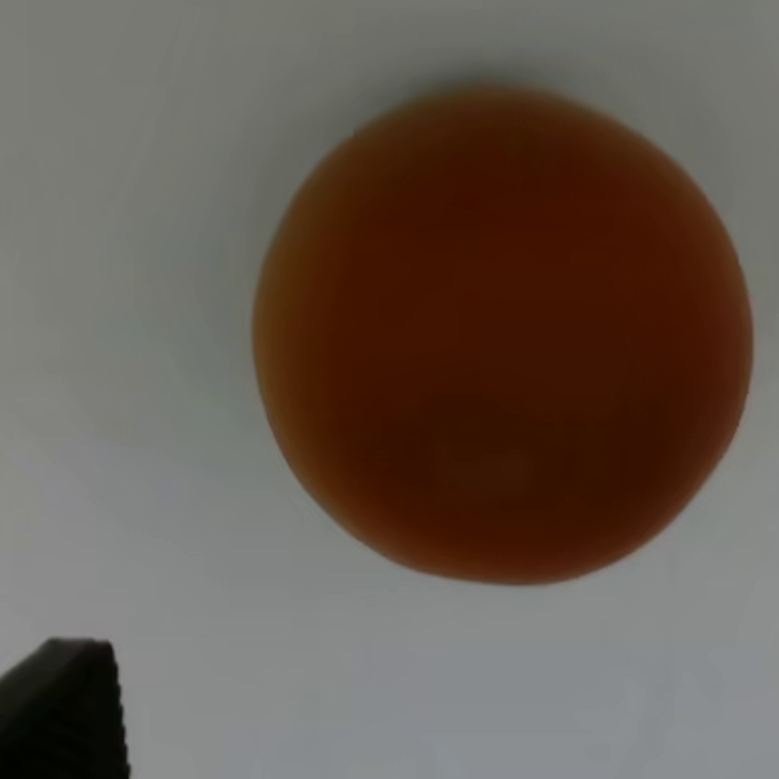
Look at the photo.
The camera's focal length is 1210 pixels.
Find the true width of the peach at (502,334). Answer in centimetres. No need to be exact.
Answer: 6
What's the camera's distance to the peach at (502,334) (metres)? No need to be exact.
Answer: 0.14
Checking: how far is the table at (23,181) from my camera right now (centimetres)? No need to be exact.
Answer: 17
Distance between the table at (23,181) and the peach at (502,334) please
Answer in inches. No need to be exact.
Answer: 3
